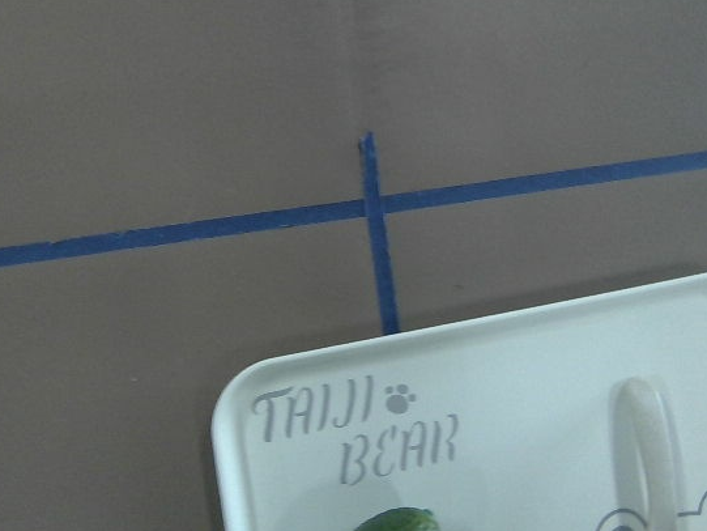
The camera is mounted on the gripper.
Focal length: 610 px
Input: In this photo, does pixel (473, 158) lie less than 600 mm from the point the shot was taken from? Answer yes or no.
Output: yes
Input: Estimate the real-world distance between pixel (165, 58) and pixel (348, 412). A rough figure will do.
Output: 210 mm
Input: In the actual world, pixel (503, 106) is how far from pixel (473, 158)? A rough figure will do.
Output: 35 mm
